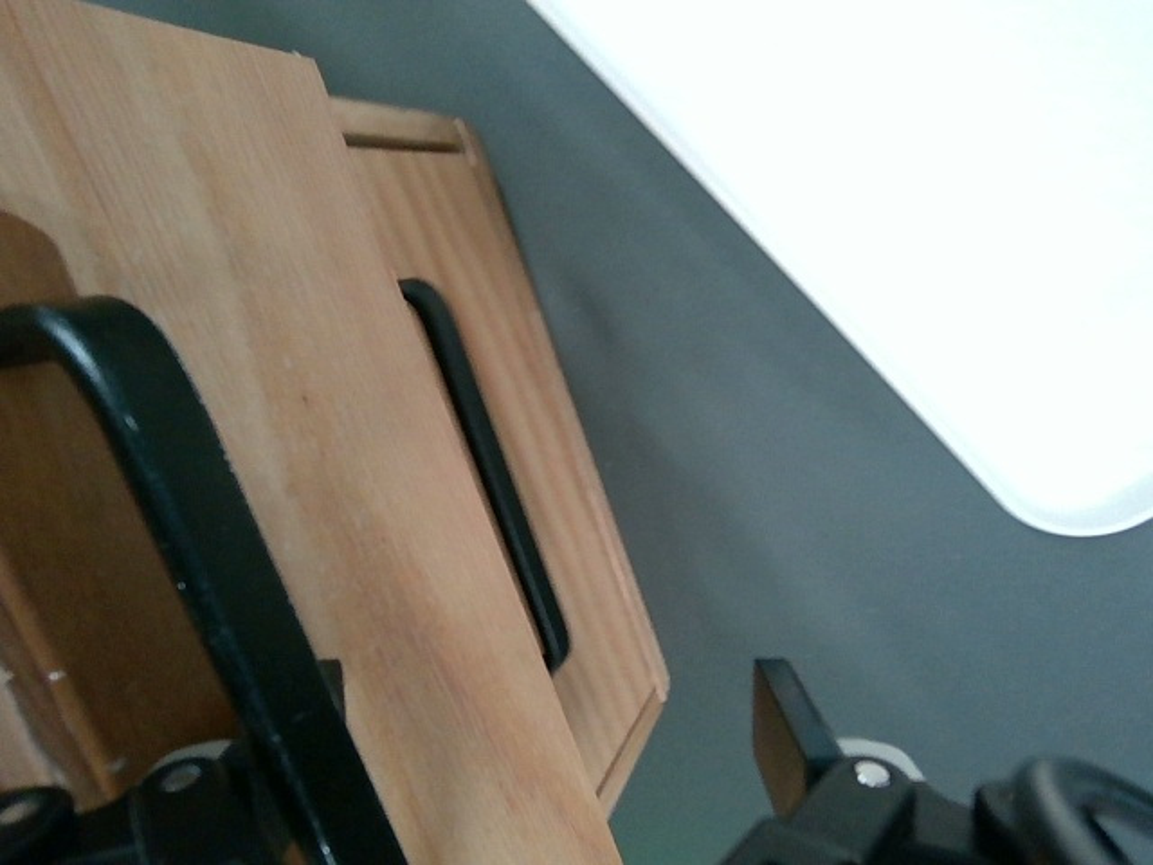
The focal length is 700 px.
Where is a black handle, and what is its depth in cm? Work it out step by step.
Pixel: (426, 301)
Endpoints: (418, 279), (564, 658)
Size in the image = √((564 - 418)² + (658 - 279)²) = 406 px
Real size ≈ 15.7 cm
Distance = focal length × real size / size in the image = 700 × 15.7 / 406 = 27.1 cm
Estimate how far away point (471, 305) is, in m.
0.32
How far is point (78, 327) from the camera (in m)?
0.10
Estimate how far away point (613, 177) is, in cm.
34.1
